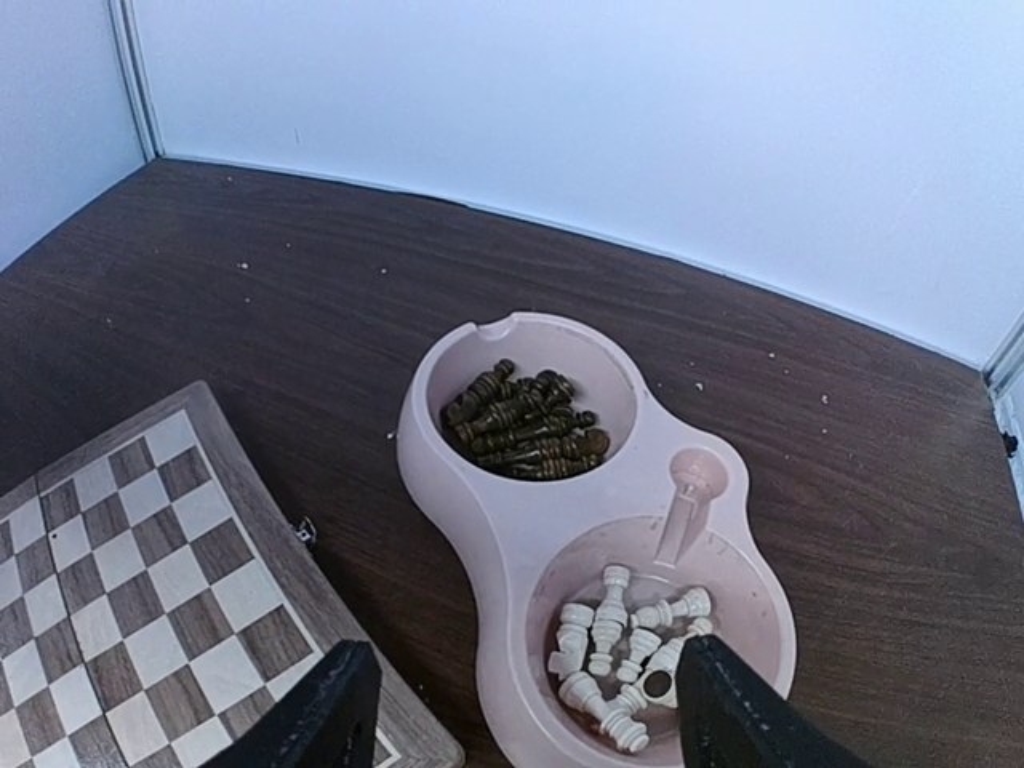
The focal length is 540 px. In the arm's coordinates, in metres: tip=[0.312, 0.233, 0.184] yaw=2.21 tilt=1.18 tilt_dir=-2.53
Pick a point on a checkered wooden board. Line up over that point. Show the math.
Checkered wooden board: at (154, 636)
Going straight down, the gripper lands at: (508, 746)
Error right in the picture ≈ -0.180 m
Error up in the picture ≈ 0.029 m
Picture right, in the arm's axes = (cos(yaw), sin(yaw)) = (cos(2.21), sin(2.21)) = (-0.597, 0.803)
Picture up, in the arm's axes = (-sin(yaw), cos(yaw)) = (-0.803, -0.597)
Move = error right × picture right + error up × picture up = -0.180 × (-0.597, 0.803) + 0.029 × (-0.803, -0.597) = (0.084, -0.162) m
Target = tip + move = (0.312, 0.233) + (0.084, -0.162) = (0.396, 0.071) m
Distance to move = √(0.084² + (-0.162)²) = 0.182 m
Lined up before the move (within 0.02 m)? 0.182 ≥ 0.02, so no
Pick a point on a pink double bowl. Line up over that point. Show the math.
Pink double bowl: at (660, 511)
Going straight down, the gripper lands at: (508, 746)
Error right in the picture ≈ 0.074 m
Error up in the picture ≈ 0.108 m
Picture right, in the arm's axes = (cos(yaw), sin(yaw)) = (cos(2.21), sin(2.21)) = (-0.597, 0.803)
Picture up, in the arm's axes = (-sin(yaw), cos(yaw)) = (-0.803, -0.597)
Move = error right × picture right + error up × picture up = 0.074 × (-0.597, 0.803) + 0.108 × (-0.803, -0.597) = (-0.131, -0.005) m
Target = tip + move = (0.312, 0.233) + (-0.131, -0.005) = (0.181, 0.228) m
Distance to move = √((-0.131)² + (-0.005)²) = 0.131 m
Lined up before the move (within 0.02 m)? 0.131 ≥ 0.02, so no
